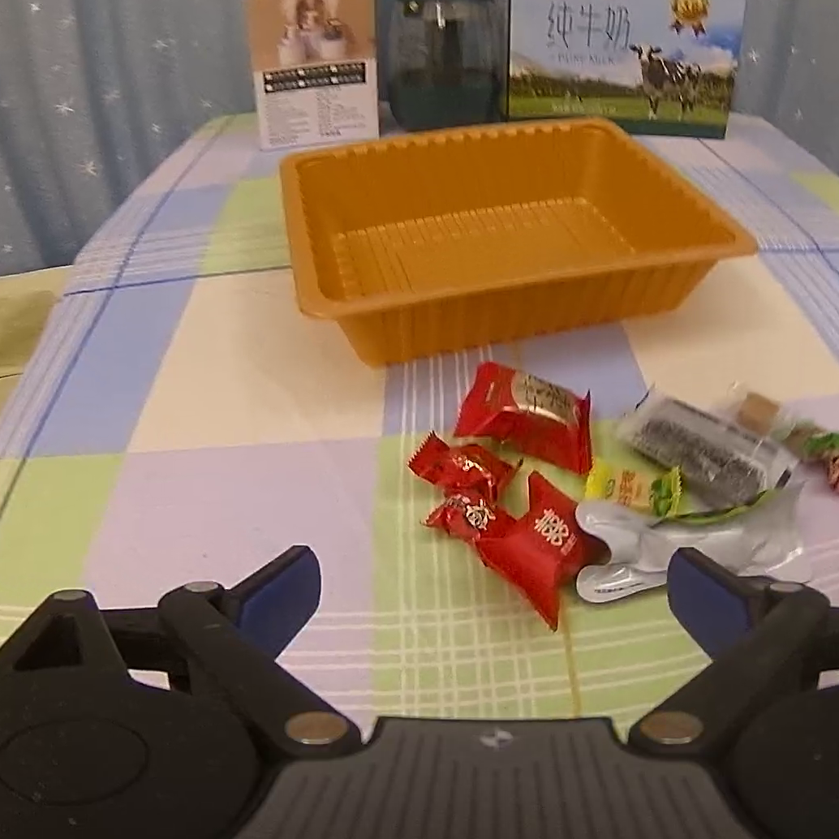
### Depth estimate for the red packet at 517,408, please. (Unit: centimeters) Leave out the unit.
27.6

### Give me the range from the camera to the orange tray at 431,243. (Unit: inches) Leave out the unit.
17.2

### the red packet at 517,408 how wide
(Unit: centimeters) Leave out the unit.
3.5

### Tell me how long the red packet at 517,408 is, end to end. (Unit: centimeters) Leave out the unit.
6.4

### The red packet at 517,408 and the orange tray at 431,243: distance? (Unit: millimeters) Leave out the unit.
209

